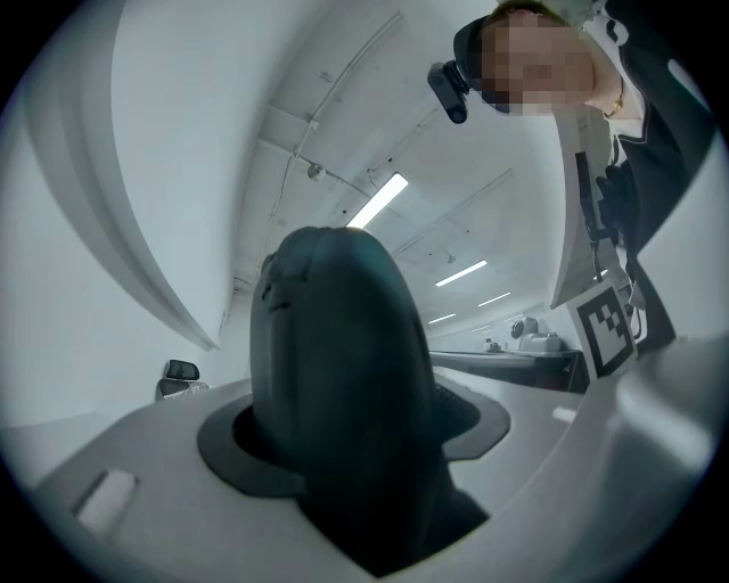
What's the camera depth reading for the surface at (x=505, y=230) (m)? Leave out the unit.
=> 3.0
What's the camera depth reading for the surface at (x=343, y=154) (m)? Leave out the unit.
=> 1.7
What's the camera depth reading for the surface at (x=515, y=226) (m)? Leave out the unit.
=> 2.9
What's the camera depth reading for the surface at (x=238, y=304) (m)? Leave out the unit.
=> 4.1
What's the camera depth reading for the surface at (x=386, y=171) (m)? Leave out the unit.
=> 2.0
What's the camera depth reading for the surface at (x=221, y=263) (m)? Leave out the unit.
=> 2.0
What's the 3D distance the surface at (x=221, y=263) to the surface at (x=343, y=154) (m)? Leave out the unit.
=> 2.1
